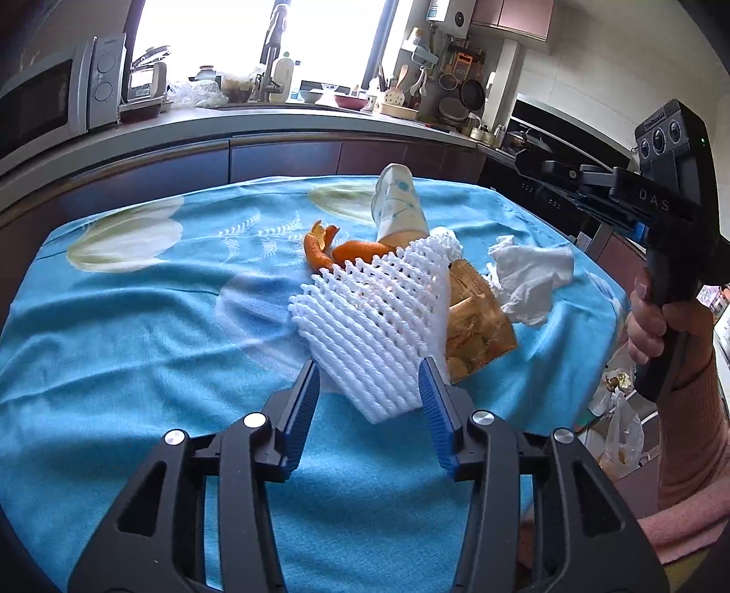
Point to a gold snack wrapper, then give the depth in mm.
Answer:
(479, 329), 178 mm

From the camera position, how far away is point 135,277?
0.175m

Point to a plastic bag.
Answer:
[621,434]

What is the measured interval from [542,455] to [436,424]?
3.7 cm

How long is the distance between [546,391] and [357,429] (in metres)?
0.160

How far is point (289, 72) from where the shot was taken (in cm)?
85.0

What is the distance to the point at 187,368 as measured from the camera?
140mm

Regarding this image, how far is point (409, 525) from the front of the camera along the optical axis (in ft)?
0.338

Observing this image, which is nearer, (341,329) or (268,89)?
(341,329)

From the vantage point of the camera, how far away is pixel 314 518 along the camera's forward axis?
0.098 m

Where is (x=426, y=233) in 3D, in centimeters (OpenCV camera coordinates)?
(5.3, -5.6, 25.0)

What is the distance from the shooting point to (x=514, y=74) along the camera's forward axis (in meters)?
1.322

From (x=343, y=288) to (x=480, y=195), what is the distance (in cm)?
49.8

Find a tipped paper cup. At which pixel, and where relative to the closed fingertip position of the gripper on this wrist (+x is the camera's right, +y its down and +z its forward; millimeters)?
[399,201], offset (29, -120, 115)

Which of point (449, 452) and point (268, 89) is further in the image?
point (268, 89)

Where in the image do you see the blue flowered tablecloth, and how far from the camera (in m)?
(137, 319), 0.153 m

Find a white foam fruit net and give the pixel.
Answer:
(379,319)

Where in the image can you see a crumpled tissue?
(529,278)

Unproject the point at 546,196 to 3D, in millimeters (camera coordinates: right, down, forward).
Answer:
(973, -535, 1250)

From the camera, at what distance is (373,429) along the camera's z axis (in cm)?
14.5

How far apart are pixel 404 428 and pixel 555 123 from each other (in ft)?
6.689

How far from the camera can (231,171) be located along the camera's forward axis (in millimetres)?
530

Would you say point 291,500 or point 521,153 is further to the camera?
point 521,153
